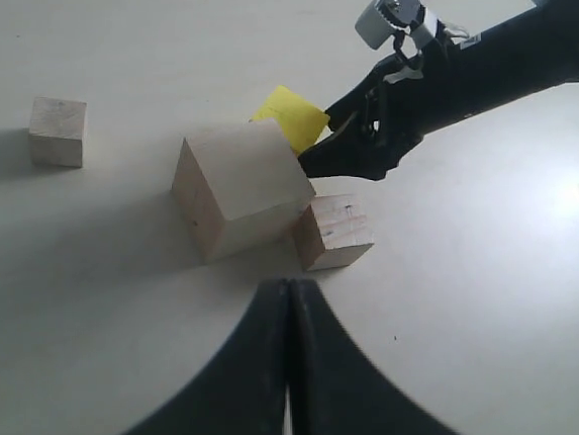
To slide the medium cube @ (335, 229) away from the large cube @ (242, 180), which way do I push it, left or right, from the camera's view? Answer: right
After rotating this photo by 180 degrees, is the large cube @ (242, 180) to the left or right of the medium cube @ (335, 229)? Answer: right
